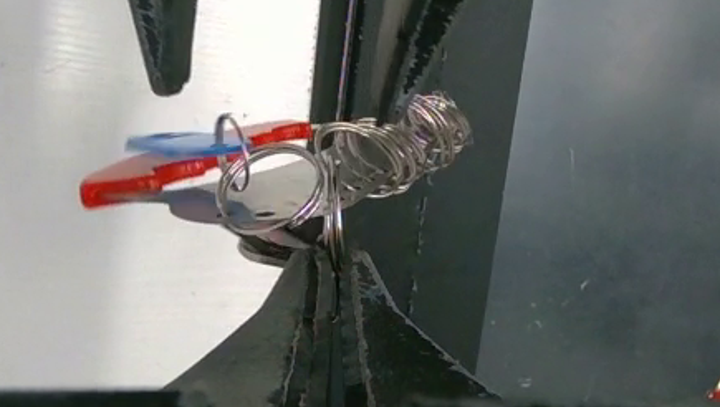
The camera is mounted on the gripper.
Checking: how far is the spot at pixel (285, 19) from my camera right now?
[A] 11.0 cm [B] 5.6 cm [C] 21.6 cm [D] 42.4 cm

[D] 42.4 cm

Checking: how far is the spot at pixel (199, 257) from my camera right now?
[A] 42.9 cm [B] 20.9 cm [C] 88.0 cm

[A] 42.9 cm

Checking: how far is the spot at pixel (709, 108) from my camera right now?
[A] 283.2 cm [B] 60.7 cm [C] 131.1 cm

[B] 60.7 cm

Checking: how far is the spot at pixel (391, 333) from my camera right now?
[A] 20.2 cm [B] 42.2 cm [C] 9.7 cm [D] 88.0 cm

[C] 9.7 cm

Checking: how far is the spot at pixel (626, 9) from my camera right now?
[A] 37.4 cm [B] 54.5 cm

[B] 54.5 cm

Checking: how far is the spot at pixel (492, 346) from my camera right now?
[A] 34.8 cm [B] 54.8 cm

[B] 54.8 cm

